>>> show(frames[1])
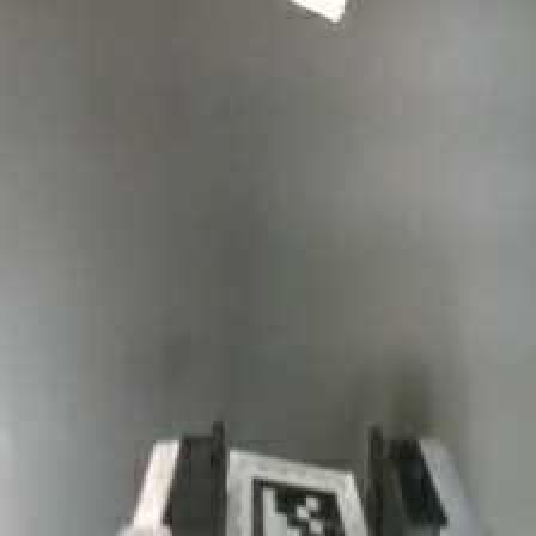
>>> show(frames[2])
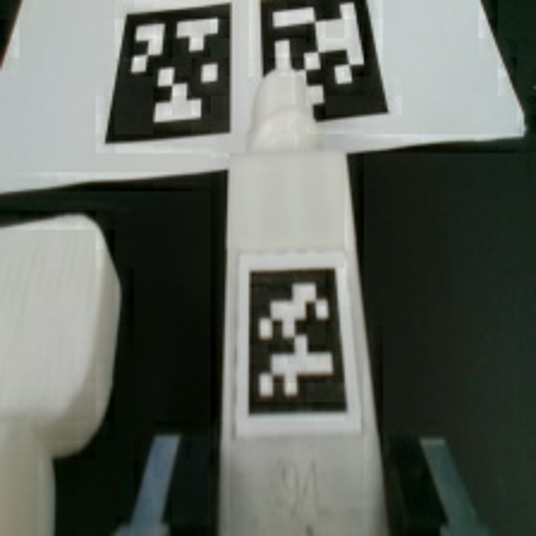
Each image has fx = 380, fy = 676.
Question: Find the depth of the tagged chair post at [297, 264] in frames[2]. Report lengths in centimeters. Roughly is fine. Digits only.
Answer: 9

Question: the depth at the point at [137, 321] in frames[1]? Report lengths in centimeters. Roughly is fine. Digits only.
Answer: 16

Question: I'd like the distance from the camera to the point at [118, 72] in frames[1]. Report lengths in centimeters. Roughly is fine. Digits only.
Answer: 15

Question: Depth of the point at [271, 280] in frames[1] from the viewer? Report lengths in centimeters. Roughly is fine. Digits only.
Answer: 17

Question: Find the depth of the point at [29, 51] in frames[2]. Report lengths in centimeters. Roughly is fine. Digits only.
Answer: 17

